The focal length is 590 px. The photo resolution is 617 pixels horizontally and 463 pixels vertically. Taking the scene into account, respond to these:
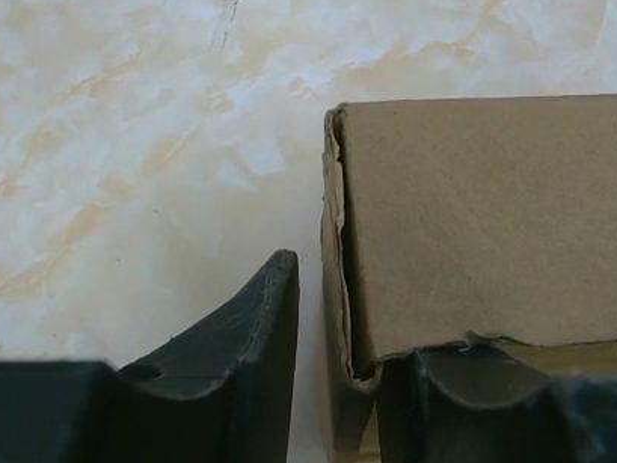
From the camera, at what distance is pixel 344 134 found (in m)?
0.104

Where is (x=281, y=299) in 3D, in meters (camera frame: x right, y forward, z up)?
(-0.005, 0.109, -0.012)

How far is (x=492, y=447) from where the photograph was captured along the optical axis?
0.040 meters

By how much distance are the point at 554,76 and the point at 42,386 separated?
0.222m

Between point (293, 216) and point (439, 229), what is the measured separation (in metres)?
0.103

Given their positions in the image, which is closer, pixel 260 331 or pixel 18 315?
pixel 260 331

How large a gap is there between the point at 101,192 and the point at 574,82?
0.175 metres

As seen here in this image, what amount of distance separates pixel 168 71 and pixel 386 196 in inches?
5.56

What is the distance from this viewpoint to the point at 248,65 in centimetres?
21.4

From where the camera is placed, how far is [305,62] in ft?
0.705

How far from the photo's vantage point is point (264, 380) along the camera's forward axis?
7.5cm

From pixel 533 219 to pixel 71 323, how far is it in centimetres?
14.2

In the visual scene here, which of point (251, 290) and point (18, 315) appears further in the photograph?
point (18, 315)

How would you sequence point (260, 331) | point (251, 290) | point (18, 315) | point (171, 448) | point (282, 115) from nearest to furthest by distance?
point (171, 448)
point (260, 331)
point (251, 290)
point (18, 315)
point (282, 115)

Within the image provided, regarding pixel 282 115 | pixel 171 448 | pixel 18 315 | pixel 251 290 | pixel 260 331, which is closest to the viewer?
pixel 171 448

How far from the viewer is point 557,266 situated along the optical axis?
0.303ft

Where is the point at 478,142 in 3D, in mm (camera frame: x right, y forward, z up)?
(30, 103, 16)

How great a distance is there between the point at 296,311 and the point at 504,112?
0.186 feet

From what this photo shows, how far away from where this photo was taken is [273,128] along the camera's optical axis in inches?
8.09

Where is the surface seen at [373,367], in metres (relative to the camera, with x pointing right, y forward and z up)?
(0.010, 0.089, -0.020)

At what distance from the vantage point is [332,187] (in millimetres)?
103

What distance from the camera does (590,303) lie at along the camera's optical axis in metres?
0.090
